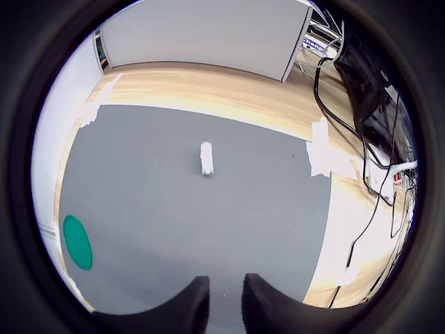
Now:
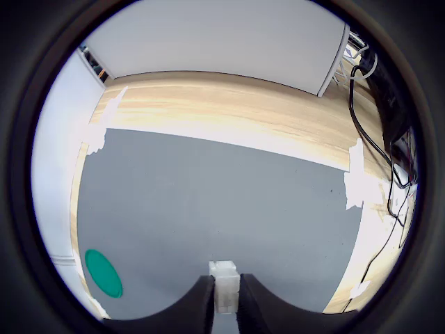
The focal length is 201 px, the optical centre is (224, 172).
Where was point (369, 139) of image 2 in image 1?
[335, 117]
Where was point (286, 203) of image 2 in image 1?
[248, 162]
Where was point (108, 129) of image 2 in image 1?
[101, 106]
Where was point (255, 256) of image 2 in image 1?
[219, 211]
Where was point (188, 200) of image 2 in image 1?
[161, 157]
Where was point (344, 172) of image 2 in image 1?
[306, 141]
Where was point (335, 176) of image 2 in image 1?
[297, 144]
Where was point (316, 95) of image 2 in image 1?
[280, 81]
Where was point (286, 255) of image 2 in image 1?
[251, 212]
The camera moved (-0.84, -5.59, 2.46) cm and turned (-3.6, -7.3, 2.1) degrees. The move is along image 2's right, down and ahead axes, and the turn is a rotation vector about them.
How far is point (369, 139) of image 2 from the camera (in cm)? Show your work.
Same point in image 1: (335, 117)
Lens distortion: too large to triangulate
Estimated depth ≈ 17.3 cm
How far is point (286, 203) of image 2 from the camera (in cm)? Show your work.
Same point in image 1: (248, 162)
Lens distortion: small
Corrected for the turn = (248, 162) rotated by (3.6, 7.3, -2.1) degrees = (274, 147)
Disparity in y = 147 - 203 = -56 px
Pixels from centre = 147 - 172 = -25 px
Depth = (focal length · move down - pixels from centre · move ahead) / disparity = (201 · (-5.59) - (-25) · 2.46) / (-56) = (-1123.59 - (-61.5)) / (-56) = -1062.09 / (-56) = 19.0 cm
